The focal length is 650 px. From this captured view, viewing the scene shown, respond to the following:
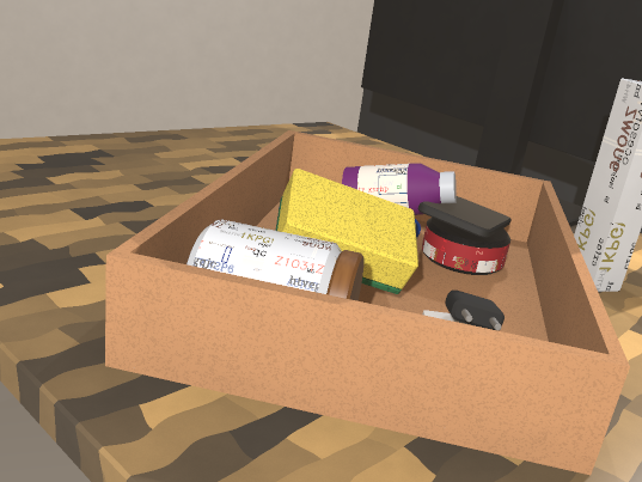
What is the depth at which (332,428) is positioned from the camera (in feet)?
1.26

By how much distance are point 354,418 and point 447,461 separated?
60 millimetres

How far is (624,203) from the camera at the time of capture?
1.947 ft

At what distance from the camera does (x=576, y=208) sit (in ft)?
2.83

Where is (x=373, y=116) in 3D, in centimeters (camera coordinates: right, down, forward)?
(10.2, -23.8, 125.3)

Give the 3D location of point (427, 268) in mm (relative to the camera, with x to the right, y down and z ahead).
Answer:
(102, 26, 618)

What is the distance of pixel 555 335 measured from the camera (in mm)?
491

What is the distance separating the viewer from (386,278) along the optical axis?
20.07 inches

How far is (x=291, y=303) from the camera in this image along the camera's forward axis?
0.37m

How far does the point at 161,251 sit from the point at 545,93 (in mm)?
559

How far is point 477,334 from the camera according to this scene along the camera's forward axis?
1.162 feet

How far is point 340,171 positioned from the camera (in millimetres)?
748

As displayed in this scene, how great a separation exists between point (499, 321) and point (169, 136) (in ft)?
2.15

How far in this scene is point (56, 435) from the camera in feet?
1.26

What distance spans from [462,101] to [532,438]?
614 millimetres

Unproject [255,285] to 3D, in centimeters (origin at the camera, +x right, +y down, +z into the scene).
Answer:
(-3.7, 2.5, 37.6)
